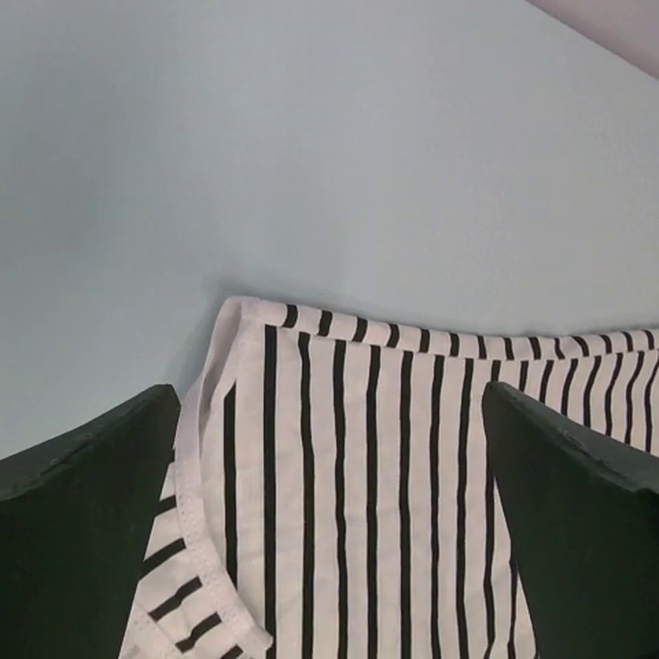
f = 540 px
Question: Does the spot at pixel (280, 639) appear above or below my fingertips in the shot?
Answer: The spot at pixel (280, 639) appears below the fingertips in the shot.

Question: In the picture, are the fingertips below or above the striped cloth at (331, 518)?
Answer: In the picture, the fingertips are above the striped cloth at (331, 518).

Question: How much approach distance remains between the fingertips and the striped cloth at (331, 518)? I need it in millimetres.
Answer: About 12 millimetres along the axis.

